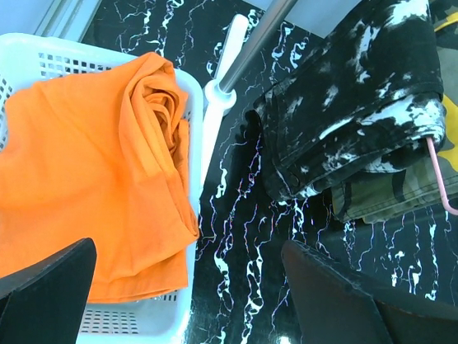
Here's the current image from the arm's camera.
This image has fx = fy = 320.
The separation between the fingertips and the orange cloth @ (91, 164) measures 12.3 in.
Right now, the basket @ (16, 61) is 15.3 in from the gripper tips.
